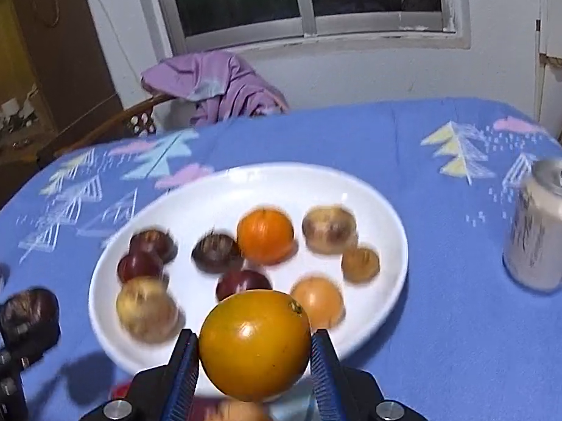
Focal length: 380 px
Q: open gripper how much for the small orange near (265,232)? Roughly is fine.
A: The estimated width of the small orange near (265,232) is 5 centimetres.
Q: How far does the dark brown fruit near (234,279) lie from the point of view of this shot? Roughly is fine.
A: By my estimate, the dark brown fruit near (234,279) is 25 centimetres from the camera.
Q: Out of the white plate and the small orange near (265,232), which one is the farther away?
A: Between the small orange near (265,232) and the white plate, the one that lies farther from the camera is the white plate.
